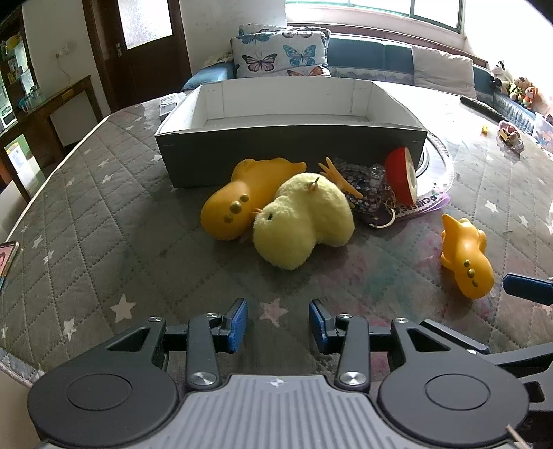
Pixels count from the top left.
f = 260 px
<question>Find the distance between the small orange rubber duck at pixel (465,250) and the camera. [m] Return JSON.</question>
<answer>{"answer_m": 0.161}</answer>
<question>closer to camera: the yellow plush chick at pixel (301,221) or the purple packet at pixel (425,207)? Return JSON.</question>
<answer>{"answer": "yellow plush chick"}</answer>
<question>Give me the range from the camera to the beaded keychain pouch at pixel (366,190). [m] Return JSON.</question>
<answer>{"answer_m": 0.213}</answer>
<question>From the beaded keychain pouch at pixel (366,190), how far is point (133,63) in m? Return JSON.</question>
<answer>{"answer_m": 2.485}</answer>
